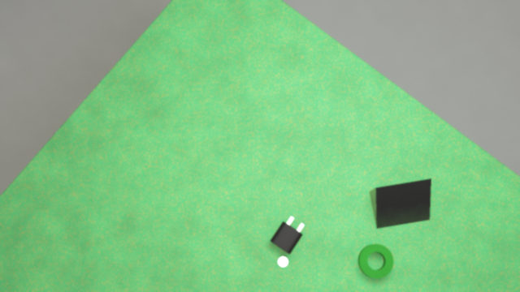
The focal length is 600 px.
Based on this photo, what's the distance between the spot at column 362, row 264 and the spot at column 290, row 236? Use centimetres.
13.8 cm
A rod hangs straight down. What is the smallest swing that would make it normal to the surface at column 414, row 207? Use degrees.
43 degrees
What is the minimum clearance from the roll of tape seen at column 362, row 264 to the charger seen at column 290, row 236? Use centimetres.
10.8 cm
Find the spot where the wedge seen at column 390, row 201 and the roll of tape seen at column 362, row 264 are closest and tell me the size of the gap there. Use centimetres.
2.8 cm
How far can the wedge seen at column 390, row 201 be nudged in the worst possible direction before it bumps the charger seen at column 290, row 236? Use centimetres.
13.0 cm
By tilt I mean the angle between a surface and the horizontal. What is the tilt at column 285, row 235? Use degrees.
0 degrees
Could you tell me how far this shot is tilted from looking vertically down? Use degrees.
11 degrees
